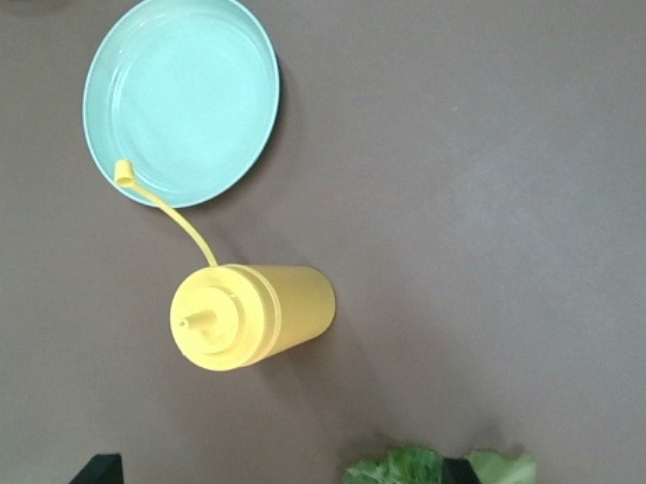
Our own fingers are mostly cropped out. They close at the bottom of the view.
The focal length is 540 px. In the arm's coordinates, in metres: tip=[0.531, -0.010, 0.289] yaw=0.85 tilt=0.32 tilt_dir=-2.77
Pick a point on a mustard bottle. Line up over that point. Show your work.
Mustard bottle: pixel (253, 315)
Where the gripper would land: (407, 356)
Offset right in the picture ≈ -0.067 m
Offset up in the picture ≈ 0.041 m
Picture right, in the arm's axes = (cos(yaw), sin(yaw)) = (cos(0.85), sin(0.85)) = (0.660, 0.751)
Picture up, in the arm's axes = (-sin(yaw), cos(yaw)) = (-0.751, 0.660)
Move = offset right * picture right + offset up * picture up = -0.067 * (0.660, 0.751) + 0.041 * (-0.751, 0.660) = (-0.075, -0.023) m
Target = tip + move = (0.531, -0.010) + (-0.075, -0.023) = (0.456, -0.033) m
Length of the move = sqrt((-0.075)^2 + (-0.023)^2) = 0.078 m
Already lined up (within 0.02 m)? 0.078 >= 0.02, so no
